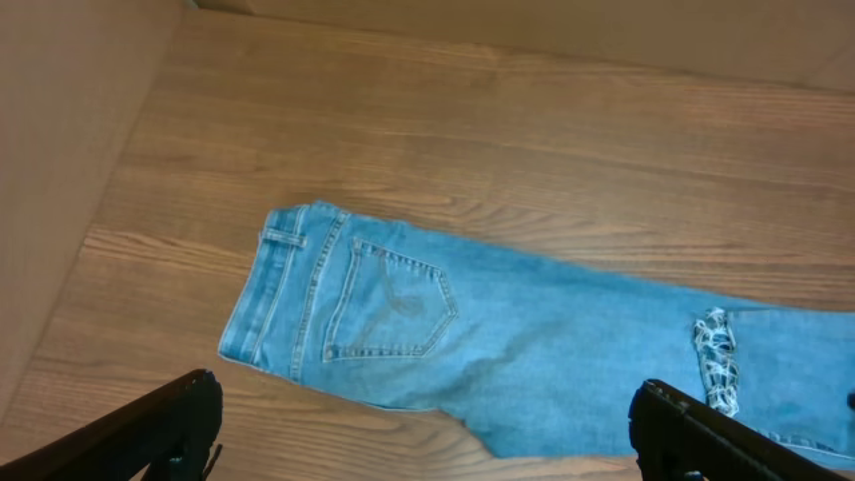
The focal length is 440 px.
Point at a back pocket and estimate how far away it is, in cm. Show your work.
Location: (396, 311)
Edge pixels: (340, 299), (446, 329)
Apparent size = √((446 − 340)² + (329 − 299)²) = 110 px
Physical size ≈ 12.8 cm
Distance from the camera = focal length × physical size / apparent size = 440 × 12.8 / 110 = 51.2 cm
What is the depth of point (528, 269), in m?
0.537
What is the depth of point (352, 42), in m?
0.658
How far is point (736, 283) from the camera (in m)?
0.533
